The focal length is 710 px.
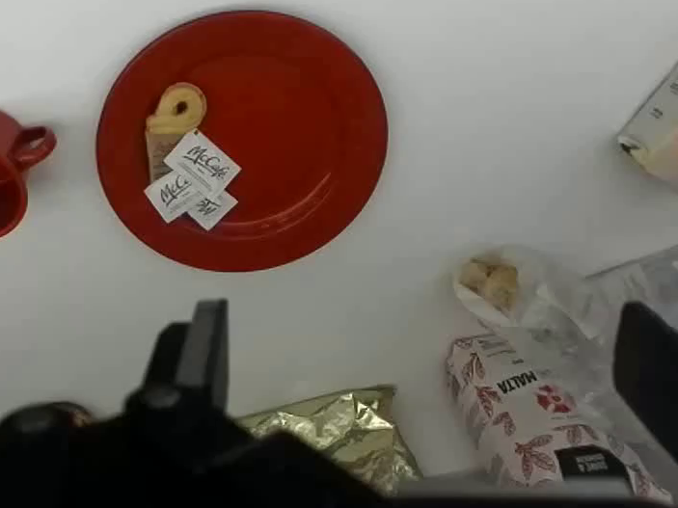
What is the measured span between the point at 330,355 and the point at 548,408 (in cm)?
24.4

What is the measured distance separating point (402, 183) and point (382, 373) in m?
0.252

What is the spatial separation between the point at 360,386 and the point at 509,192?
287mm

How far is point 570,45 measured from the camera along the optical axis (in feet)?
2.090

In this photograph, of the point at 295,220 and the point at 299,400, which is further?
the point at 299,400

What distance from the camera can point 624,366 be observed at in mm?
162

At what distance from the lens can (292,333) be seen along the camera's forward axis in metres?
0.766

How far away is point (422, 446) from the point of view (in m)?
0.909

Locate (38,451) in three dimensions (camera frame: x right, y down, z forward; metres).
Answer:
(-0.043, 0.028, 0.099)

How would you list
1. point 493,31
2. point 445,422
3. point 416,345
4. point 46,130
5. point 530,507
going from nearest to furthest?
point 530,507, point 46,130, point 493,31, point 416,345, point 445,422

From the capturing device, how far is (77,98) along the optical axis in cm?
57.7

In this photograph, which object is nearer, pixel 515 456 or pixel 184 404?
pixel 184 404

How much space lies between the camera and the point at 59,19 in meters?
0.538

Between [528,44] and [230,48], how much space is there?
0.855ft

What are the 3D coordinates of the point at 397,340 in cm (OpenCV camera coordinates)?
(6.5, 9.8, 80.2)

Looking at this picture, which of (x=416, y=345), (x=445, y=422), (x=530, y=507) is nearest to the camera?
(x=530, y=507)

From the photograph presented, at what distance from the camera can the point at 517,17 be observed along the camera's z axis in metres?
0.612

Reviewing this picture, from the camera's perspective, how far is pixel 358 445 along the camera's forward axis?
0.760 meters

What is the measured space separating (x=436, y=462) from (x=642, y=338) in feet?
2.657

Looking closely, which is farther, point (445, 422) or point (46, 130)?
point (445, 422)

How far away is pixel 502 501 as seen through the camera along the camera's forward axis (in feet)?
0.321

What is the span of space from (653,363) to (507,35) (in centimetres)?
52.2

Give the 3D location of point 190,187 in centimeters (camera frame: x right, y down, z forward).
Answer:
(-13.2, -5.9, 61.7)
